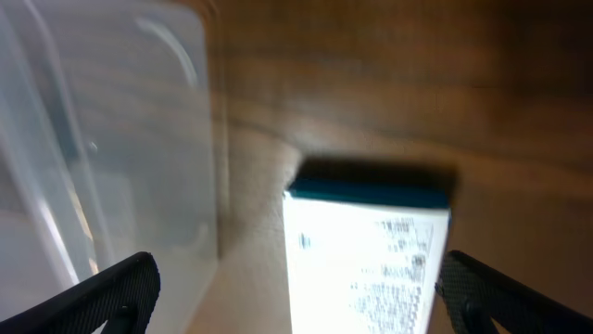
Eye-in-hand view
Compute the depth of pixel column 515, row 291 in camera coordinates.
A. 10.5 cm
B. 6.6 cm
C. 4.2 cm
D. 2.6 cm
B
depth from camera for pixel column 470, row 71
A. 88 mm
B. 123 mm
B
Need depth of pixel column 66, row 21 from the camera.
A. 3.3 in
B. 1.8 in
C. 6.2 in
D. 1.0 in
C
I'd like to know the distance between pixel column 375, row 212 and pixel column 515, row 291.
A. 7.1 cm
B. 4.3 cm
A
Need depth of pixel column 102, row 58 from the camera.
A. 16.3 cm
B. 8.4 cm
A
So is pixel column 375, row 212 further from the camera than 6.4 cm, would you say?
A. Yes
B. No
A
